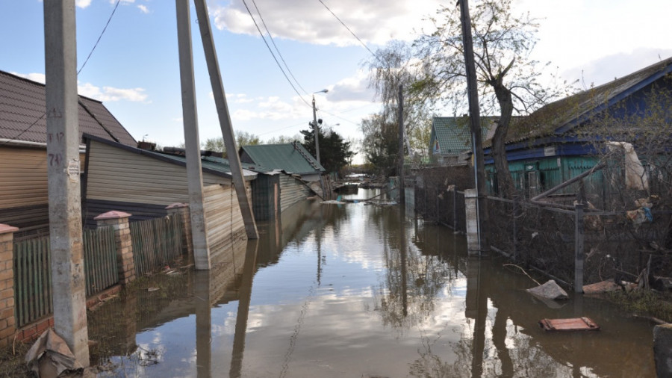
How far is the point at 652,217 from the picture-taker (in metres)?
7.11

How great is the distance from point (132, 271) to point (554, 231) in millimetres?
7657

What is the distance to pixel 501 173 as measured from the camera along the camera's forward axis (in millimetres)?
13734

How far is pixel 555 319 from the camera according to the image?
21.0ft

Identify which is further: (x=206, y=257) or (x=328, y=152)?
(x=328, y=152)

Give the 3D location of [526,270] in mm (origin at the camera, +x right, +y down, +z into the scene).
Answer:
(3749, 1592, 9492)

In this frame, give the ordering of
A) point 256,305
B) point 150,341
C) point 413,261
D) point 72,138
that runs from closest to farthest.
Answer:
point 72,138 → point 150,341 → point 256,305 → point 413,261

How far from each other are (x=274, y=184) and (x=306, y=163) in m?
19.9

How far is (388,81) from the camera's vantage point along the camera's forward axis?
41.0 meters

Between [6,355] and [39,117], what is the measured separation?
1270 cm

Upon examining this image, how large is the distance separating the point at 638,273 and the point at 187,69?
9.47 metres

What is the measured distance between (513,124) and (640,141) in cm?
775

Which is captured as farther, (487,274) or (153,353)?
(487,274)

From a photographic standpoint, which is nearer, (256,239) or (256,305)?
(256,305)

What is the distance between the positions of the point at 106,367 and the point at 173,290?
366 centimetres

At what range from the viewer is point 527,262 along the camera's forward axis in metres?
9.59

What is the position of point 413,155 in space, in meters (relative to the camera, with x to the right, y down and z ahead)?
(7.19, -3.16, 44.94)

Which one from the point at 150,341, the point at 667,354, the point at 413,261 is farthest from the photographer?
the point at 413,261

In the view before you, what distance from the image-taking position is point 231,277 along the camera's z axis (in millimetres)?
10047

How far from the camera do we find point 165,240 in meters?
11.0

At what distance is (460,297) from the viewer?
796cm

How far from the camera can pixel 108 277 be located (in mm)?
8188

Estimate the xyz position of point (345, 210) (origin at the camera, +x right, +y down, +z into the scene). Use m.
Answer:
(0.56, 1.27, 28.73)
